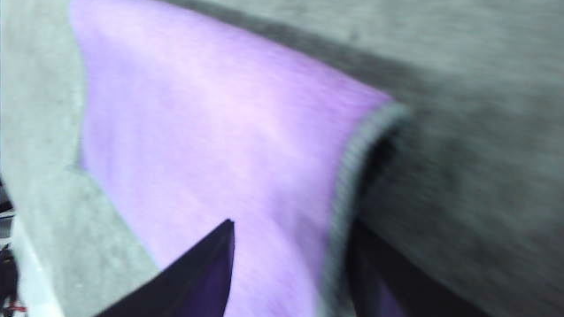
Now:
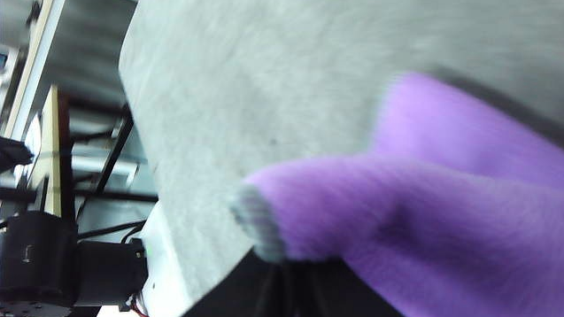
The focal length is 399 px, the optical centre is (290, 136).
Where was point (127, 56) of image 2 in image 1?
out of view
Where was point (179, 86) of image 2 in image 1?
[8, 102]
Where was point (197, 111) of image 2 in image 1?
[20, 114]
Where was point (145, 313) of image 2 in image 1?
[22, 306]
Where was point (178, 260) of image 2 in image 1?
[31, 244]
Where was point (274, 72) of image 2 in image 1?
[52, 49]
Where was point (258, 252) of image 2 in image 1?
on the gripper
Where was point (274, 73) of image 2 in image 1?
[52, 49]
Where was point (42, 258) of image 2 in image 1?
out of view
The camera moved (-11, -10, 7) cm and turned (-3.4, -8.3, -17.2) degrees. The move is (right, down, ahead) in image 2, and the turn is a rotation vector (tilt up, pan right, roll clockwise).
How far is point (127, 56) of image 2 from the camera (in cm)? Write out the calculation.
Match in image 1: out of view, so can't triangulate
Estimated depth ≈ 64.1 cm
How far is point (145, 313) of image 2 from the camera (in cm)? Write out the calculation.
Match in image 1: (22, 306)
Lens distortion: small
With the camera's turn undone = (22, 306) rotated by (3.4, 8.3, 17.2) degrees = (72, 197)
Disparity in y = 197 − 313 = -116 px
Pixels from centre = 197 − 136 = 61 px
Depth = (focal length × move down − pixels from centre × move ahead) ÷ disparity = (399 × (-10) − 61 × 7) ÷ (-116) = (-3990 − 427) ÷ (-116) = -4417 ÷ (-116) = 38.1 cm
